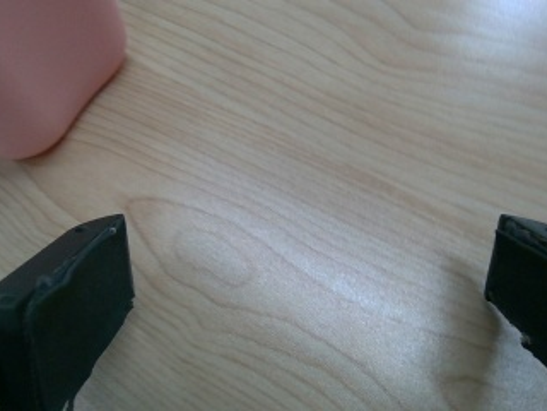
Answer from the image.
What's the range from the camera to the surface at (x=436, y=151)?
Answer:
about 120 mm
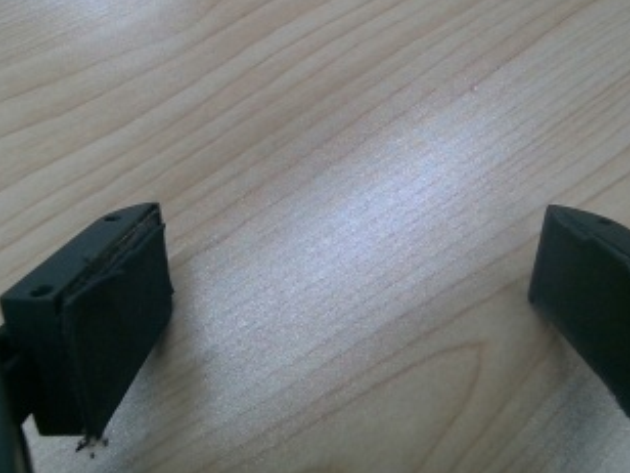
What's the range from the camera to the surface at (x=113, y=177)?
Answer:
about 117 mm
